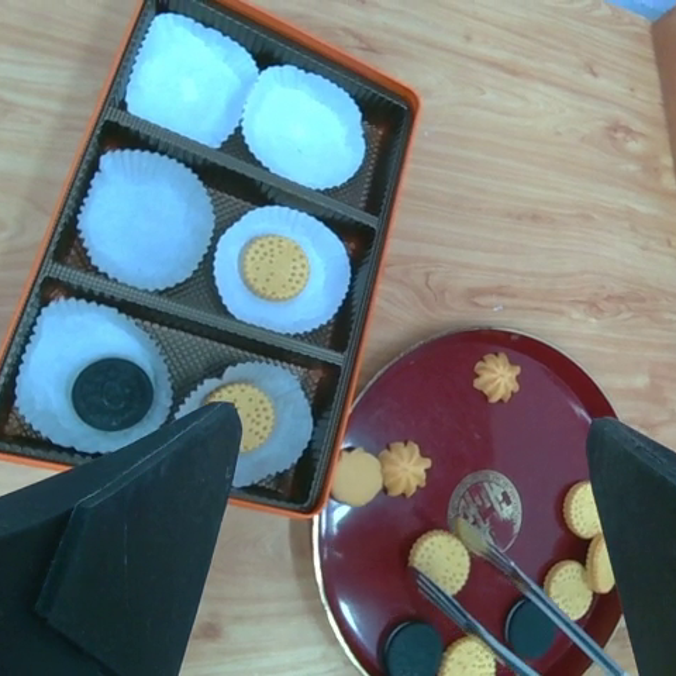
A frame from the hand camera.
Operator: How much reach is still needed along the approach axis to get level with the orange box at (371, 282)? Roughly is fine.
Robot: approx. 22 centimetres
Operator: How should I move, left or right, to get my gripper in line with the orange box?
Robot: left
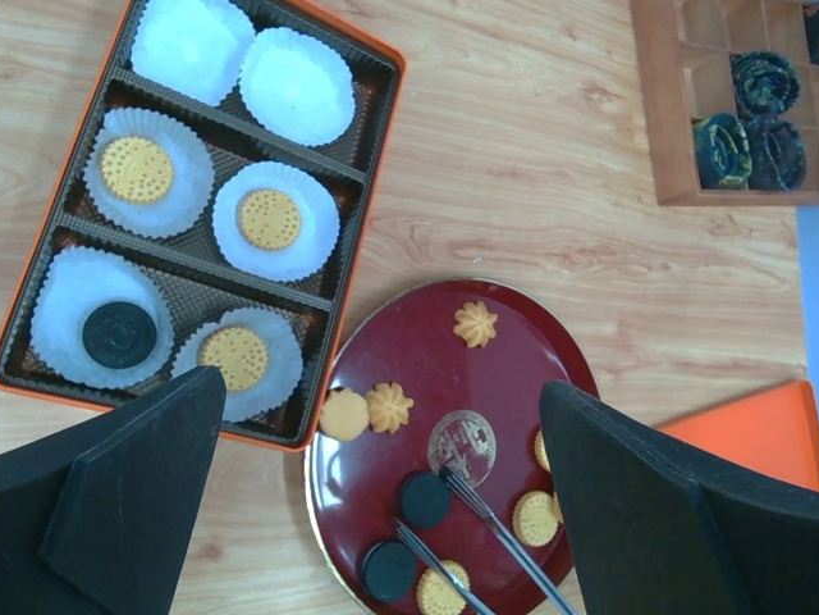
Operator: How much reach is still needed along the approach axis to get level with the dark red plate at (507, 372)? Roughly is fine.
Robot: approx. 21 centimetres
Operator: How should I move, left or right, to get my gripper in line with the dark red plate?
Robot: right
